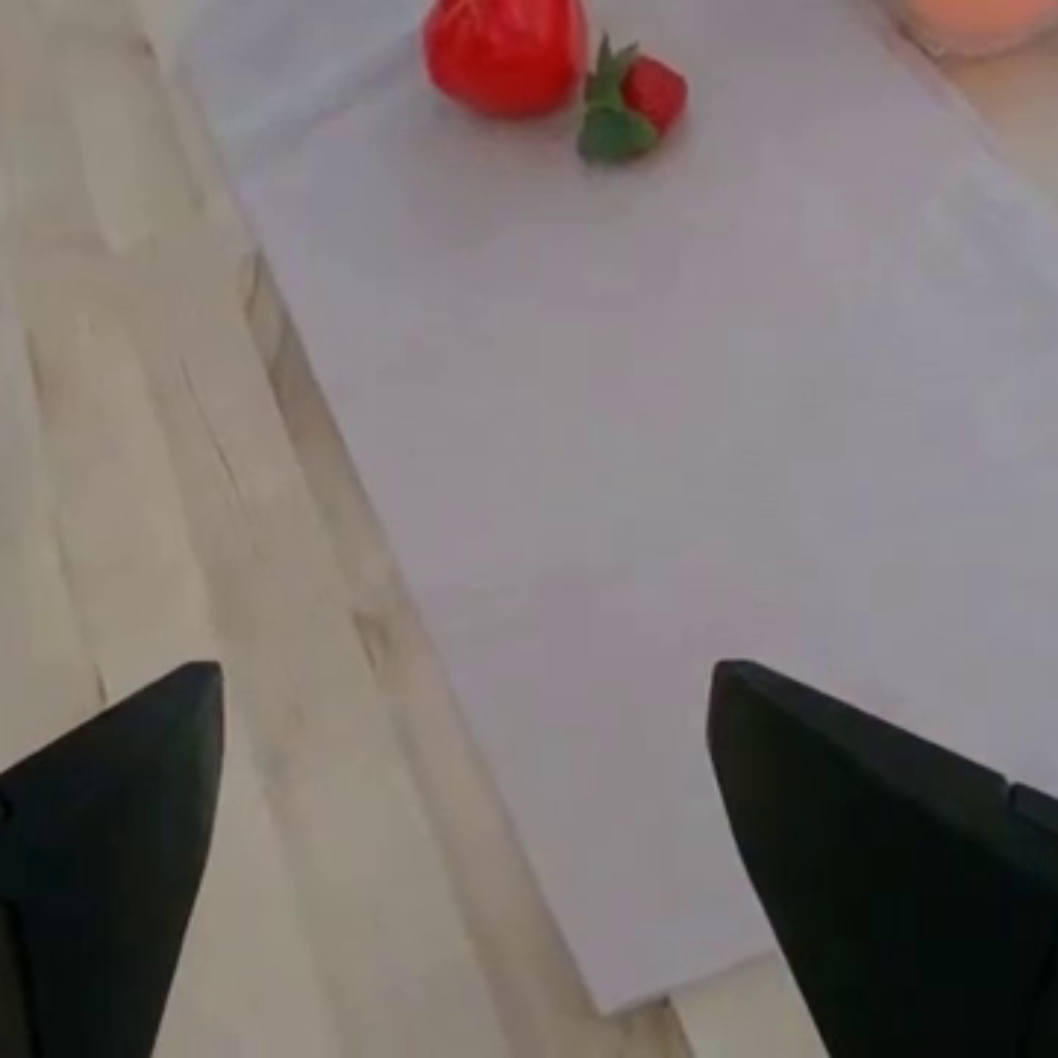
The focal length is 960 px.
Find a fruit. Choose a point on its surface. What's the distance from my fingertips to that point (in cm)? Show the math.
Where the fingertips would meet: pixel (485, 699), depth ≈ 10.9 cm
Fruit: pixel (506, 45), depth ≈ 32.2 cm
Ahead = object depth - fingertip depth = 32.2 - 10.9 = 21.3 cm
Right of the fingertips ≈ 2.8 cm
Down from the fingertips ≈ -18.5 cm
Distance = √(ahead² + right² + down²) = √(21.3² + 2.8² + (-18.5)²) = 28.4 cm
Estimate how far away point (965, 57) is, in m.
0.316
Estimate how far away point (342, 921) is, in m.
0.288
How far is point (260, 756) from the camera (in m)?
0.312
